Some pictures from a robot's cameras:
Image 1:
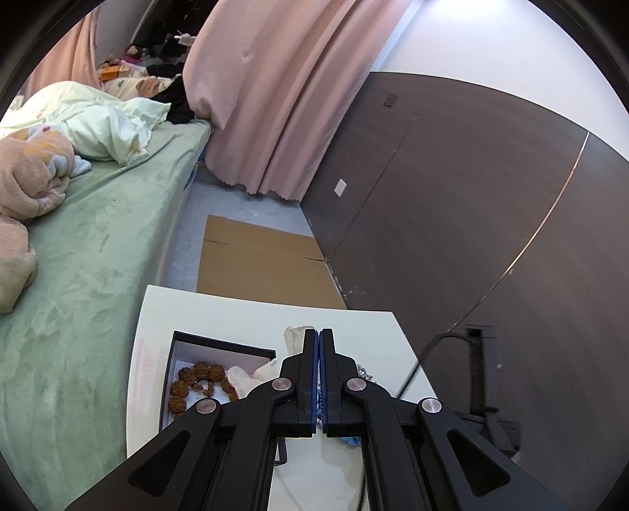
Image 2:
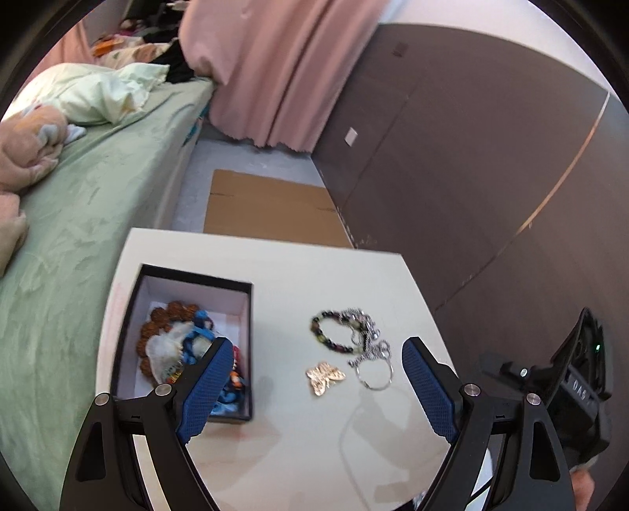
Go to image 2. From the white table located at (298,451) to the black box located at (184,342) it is 14.1 cm.
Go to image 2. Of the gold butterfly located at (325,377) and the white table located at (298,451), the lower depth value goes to the white table.
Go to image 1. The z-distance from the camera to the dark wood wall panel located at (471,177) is 66.1 cm.
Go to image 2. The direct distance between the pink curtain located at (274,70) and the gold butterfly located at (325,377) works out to 153.5 cm.
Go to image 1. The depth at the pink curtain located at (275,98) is 117.2 cm.
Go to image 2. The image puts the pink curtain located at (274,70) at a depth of 102.9 cm.
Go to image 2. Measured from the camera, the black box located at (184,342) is 17.1 cm away.
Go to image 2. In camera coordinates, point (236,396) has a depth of 15.7 cm.
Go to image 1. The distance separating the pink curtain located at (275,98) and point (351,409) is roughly 158.2 cm.
